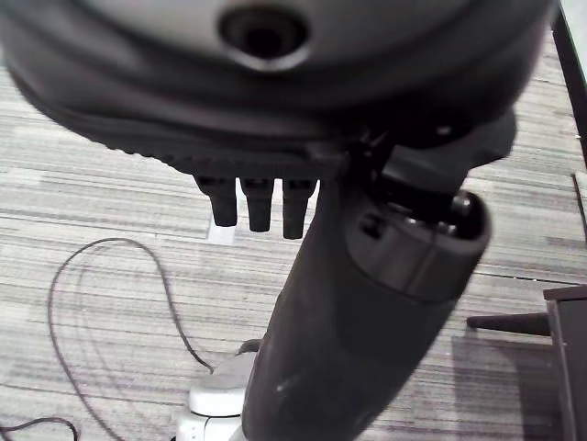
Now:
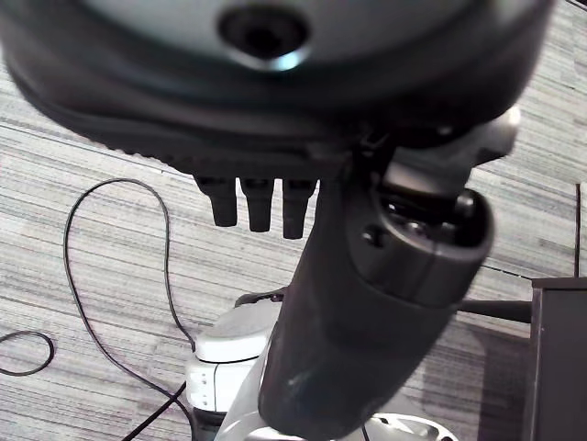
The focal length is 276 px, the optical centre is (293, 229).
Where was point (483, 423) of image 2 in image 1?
out of view
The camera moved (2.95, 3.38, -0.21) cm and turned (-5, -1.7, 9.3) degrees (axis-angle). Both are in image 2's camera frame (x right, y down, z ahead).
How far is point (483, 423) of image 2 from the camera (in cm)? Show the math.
Same point in image 1: out of view, so can't triangulate
Depth: about 51.8 cm
